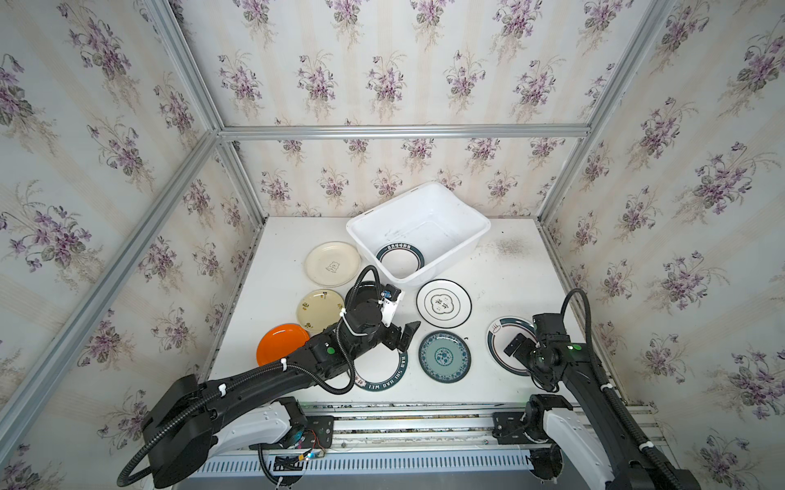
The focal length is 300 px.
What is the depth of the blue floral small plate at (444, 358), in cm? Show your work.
Actual span ≈ 14.2 cm
Opposite edges: (426, 339), (463, 376)
Apparent span = √((463 - 426)² + (376 - 339)²) = 52 px
Depth = focal length · actual span / apparent span = 300 · 14.2 / 52 = 81.9 cm
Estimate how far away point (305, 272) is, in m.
1.03
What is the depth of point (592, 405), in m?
0.50
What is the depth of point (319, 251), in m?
1.11
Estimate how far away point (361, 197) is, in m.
1.22
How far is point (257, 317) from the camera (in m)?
0.94
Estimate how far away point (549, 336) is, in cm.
65.5
